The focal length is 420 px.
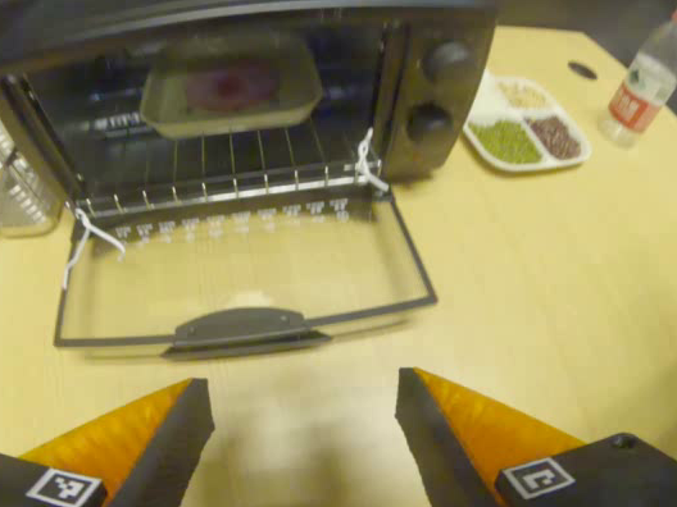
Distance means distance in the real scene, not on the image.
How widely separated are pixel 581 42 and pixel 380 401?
2.276 feet

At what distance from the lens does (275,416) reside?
257 mm

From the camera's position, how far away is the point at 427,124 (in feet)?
0.90

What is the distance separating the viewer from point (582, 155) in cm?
37.3

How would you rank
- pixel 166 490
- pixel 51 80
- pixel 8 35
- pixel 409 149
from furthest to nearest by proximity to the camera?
pixel 409 149 → pixel 51 80 → pixel 8 35 → pixel 166 490

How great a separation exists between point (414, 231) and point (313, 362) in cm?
14.5

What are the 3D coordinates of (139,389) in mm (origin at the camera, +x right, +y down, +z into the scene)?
(-139, 117, 257)

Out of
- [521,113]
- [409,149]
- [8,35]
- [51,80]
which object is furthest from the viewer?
[521,113]

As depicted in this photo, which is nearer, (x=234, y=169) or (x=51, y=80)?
(x=51, y=80)

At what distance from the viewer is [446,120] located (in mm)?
275

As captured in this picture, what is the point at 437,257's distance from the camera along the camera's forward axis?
0.32 metres

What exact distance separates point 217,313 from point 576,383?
11.23 inches

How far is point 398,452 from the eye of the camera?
9.76 inches

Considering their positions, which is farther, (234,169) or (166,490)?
(234,169)

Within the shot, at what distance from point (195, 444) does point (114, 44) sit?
0.699 feet

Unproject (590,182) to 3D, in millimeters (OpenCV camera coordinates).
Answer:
(269, -74, 370)

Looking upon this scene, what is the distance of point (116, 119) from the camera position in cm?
30.3

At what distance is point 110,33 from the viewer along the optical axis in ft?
0.51

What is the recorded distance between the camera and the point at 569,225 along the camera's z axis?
13.50 inches

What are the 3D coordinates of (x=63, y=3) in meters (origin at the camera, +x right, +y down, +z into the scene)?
(-0.188, -0.192, 0.184)

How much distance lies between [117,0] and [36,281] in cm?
27.2

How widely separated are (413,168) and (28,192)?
1.082 ft

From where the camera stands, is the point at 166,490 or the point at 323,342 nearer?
the point at 166,490
